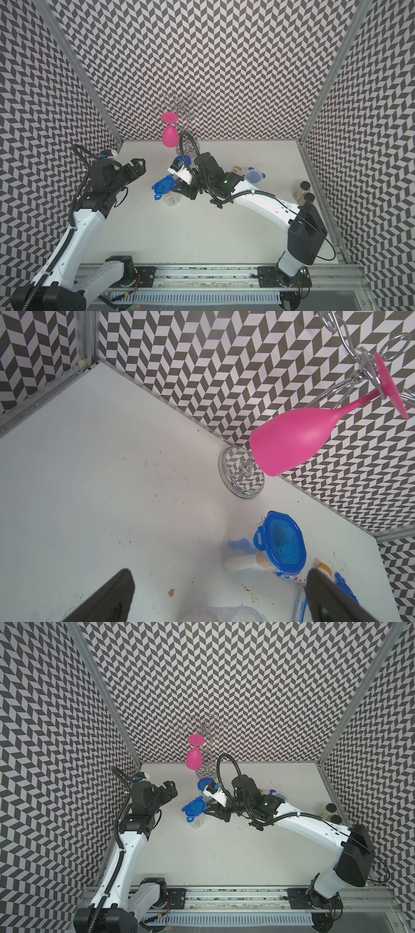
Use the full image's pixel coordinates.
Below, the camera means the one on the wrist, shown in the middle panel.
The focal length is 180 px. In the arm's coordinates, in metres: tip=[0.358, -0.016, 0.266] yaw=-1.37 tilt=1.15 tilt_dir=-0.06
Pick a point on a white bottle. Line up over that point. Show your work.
White bottle: at (241, 562)
Going straight down, the gripper lands at: (127, 596)
Gap right in the image ≈ 0.165 m
Gap up in the image ≈ 0.048 m
Image right, in the arm's axes = (cos(yaw), sin(yaw)) = (cos(-1.37), sin(-1.37)) = (0.199, -0.980)
Image up, in the arm's axes = (-sin(yaw), cos(yaw)) = (0.980, 0.199)
Move = gap right × image right + gap up × image up = 0.165 × (0.199, -0.980) + 0.048 × (0.980, 0.199) = (0.080, -0.152) m
New position = tip + move = (0.358, -0.016) + (0.080, -0.152) = (0.438, -0.168) m
Distance to move = √(0.080² + (-0.152)²) = 0.172 m
Lined up already (within 0.02 m)? 0.172 ≥ 0.02, so no
